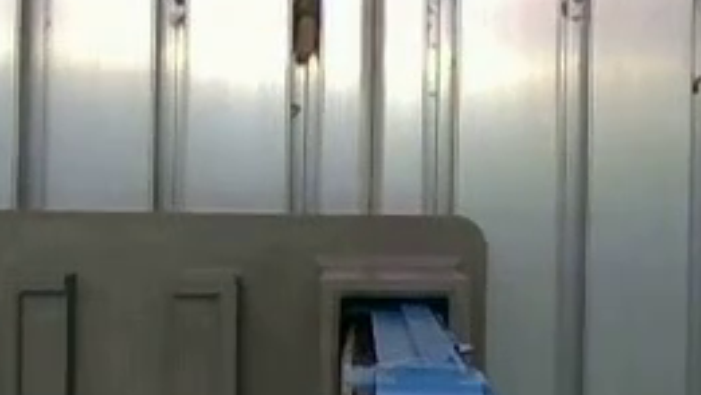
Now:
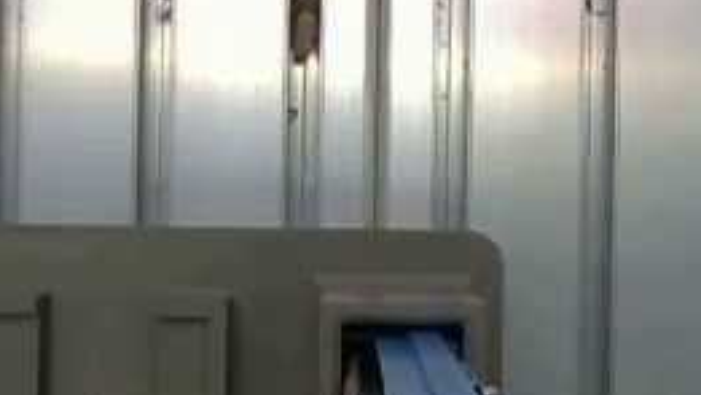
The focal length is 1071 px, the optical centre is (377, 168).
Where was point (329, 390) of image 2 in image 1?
[328, 357]
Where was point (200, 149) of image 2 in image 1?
[211, 142]
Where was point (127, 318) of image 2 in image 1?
[146, 295]
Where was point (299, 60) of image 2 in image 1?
[301, 61]
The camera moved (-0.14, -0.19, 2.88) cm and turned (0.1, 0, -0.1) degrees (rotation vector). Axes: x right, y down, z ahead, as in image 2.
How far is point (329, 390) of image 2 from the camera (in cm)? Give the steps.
In image 1: (328, 357)
Lens distortion: small
Without the rotation = (328, 357) rotated by (-0.1, 0, 0.1) degrees = (328, 359)
Disparity in y = 359 - 390 = -31 px
Pixels from centre = 359 - 168 = 191 px
Depth = (focal length × move down - pixels from centre × move ahead) / disparity = (1071 × (-0.19) - 191 × 2.88) / (-31) = (-203.49 - 550.08) / (-31) = -753.57 / (-31) = 24.3 cm
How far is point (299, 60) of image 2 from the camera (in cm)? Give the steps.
In image 1: (301, 61)
Lens distortion: small
Without the rotation = (301, 61) rotated by (-0.1, 0, 0.1) degrees = (301, 63)
Disparity in y = 63 - 60 = 3 px, too small to triangulate
Estimated depth ≈ 29.1 cm
